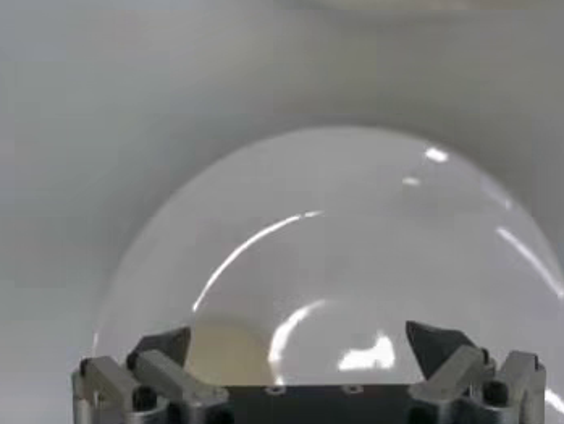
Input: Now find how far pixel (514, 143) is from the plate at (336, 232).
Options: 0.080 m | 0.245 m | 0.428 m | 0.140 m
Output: 0.140 m
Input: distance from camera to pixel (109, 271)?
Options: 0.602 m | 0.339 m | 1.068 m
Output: 0.339 m
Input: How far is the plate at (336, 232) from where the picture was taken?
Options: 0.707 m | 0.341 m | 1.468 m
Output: 0.341 m
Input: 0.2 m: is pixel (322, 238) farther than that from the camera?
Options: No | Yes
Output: Yes
